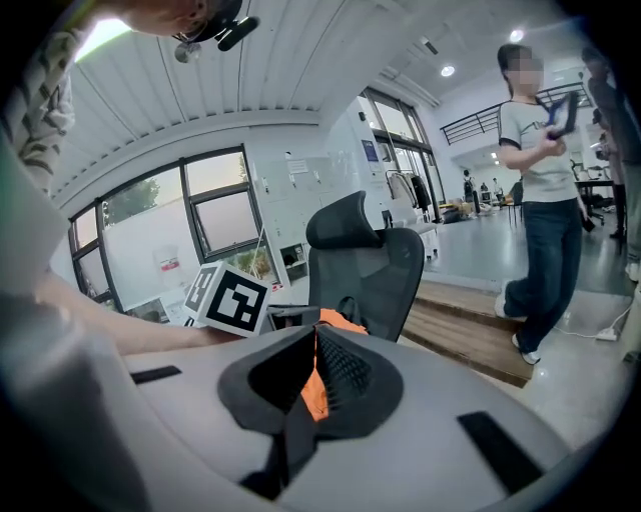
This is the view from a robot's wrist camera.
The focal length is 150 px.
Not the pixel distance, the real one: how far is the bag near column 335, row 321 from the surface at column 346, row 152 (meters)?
2.355
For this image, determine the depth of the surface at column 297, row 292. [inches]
63.1
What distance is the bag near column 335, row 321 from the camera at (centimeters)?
40.0
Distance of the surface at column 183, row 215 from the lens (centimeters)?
161.6
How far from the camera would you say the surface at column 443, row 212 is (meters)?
3.780
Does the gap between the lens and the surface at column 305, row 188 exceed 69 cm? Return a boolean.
true
